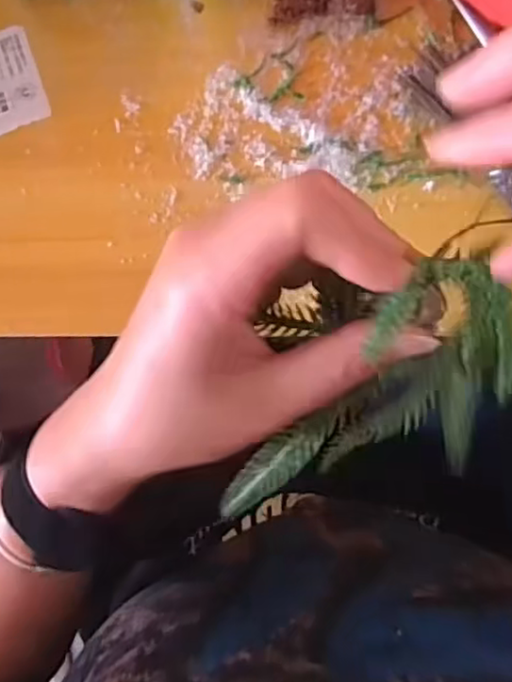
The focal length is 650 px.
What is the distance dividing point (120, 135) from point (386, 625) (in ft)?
0.94

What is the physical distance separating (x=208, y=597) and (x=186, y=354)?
109 mm

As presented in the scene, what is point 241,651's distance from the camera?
22.4 cm

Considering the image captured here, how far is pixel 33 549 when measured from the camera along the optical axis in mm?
244

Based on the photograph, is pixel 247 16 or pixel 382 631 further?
pixel 247 16

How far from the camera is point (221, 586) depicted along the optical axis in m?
0.25

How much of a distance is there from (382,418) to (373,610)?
0.07 metres

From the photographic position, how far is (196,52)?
1.206ft

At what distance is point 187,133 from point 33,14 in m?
0.12

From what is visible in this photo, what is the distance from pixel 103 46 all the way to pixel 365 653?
13.17 inches

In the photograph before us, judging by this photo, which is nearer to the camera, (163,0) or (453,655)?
(453,655)

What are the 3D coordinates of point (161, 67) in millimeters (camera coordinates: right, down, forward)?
(-56, -162, 368)

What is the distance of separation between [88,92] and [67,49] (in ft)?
0.10

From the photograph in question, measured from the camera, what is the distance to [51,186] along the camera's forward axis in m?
0.37

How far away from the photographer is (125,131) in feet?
1.21

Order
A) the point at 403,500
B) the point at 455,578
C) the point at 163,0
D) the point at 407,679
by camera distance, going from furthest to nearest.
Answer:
the point at 403,500 → the point at 163,0 → the point at 455,578 → the point at 407,679

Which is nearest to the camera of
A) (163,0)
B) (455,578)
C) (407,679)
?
(407,679)

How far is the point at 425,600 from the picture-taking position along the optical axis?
0.24 metres

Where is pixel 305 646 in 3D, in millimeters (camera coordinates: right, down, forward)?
(15, 102, 228)

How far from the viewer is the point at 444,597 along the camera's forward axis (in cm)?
24.1

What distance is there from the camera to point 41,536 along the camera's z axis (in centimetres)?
24.1

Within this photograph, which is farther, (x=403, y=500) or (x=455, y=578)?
(x=403, y=500)

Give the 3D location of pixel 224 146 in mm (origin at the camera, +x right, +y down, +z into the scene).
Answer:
(-19, -115, 373)
